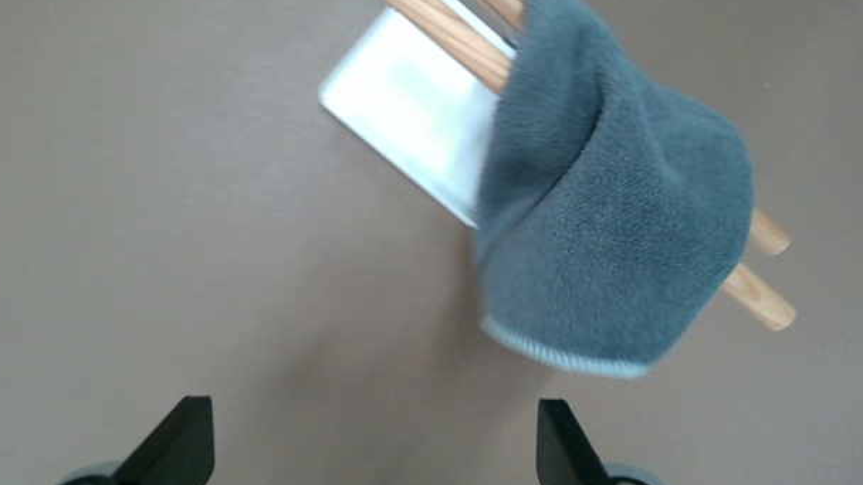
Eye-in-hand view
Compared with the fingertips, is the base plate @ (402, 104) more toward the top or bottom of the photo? top
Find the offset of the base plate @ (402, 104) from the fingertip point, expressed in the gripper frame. 0.003 m right / 0.107 m up / 0.189 m forward
